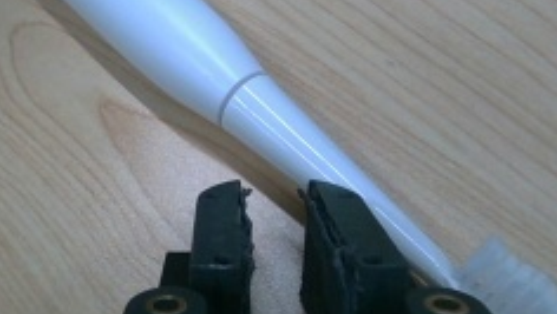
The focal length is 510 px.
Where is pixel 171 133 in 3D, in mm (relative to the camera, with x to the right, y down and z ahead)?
(-28, -6, 131)

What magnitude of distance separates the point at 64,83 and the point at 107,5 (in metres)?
0.026

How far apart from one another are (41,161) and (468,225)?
10.5 cm

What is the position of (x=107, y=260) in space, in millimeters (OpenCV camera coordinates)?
(-40, 24, 114)

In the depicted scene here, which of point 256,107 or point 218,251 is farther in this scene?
point 256,107

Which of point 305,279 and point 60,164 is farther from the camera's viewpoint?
point 60,164

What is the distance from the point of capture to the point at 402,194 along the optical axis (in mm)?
121

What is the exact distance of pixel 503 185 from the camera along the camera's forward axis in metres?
0.122

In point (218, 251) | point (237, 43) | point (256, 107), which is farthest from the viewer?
point (237, 43)

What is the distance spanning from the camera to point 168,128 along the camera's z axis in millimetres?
131

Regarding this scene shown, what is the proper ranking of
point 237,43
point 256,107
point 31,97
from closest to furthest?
point 256,107 < point 237,43 < point 31,97

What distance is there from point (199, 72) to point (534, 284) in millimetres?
78

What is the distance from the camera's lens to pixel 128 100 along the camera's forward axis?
0.136 metres

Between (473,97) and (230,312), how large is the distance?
9.0 cm

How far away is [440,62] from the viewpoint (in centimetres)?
14.0

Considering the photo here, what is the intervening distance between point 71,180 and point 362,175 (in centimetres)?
7.4

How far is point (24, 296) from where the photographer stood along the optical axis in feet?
0.361

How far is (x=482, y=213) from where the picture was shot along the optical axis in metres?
0.119

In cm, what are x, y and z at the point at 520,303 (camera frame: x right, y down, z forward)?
(4.1, 2.5, 8.9)

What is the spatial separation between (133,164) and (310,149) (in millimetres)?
54

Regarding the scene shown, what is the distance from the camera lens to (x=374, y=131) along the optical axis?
0.426ft

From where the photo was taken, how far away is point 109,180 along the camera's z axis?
0.408 ft

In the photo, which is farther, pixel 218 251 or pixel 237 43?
pixel 237 43
